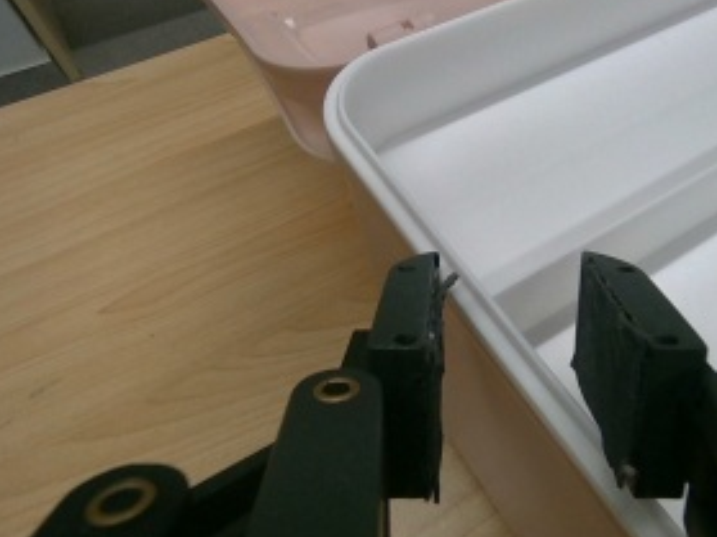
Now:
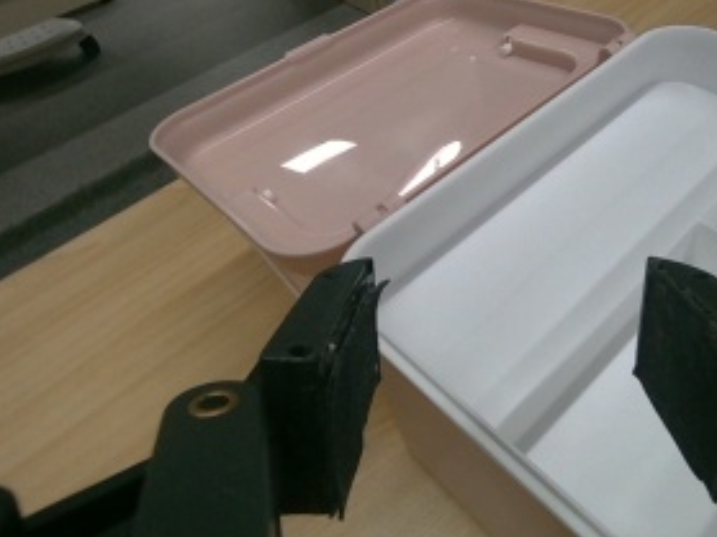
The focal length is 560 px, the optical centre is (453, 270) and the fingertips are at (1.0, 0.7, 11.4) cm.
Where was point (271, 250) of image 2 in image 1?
[263, 60]
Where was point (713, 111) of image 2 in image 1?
out of view
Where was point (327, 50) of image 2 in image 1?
out of view
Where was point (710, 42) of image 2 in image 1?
out of view
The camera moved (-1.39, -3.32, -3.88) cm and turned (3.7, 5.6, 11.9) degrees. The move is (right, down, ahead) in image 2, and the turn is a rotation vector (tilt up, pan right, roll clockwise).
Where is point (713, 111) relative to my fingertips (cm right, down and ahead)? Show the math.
In image 1: out of view, so can't triangulate
Estimated depth ≈ 26.1 cm
Right of the camera = (x − centre x) × depth / focal length = (713 − 453) × 26.1 / 560 = 12.1 cm
Down from the camera = (y − centre y) × depth / focal length = (111 − 270) × 26.1 / 560 = -7.4 cm
Offset = (right, down, depth) − fingertips = (12.1, -7.4, 26.1) − (1.0, 0.7, 11.4) = (11.1, -8.1, 14.7) cm
Between the fingers? no
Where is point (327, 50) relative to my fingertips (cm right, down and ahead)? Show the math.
In image 1: out of view, so can't triangulate
Estimated depth ≈ 32.5 cm
Right of the camera = (x − centre x) × depth / focal length = (327 − 453) × 32.5 / 560 = -7.3 cm
Down from the camera = (y − centre y) × depth / focal length = (50 − 270) × 32.5 / 560 = -12.8 cm
Offset = (right, down, depth) − fingertips = (-7.3, -12.8, 32.5) − (1.0, 0.7, 11.4) = (-8.3, -13.5, 21.1) cm
Between the fingers? no
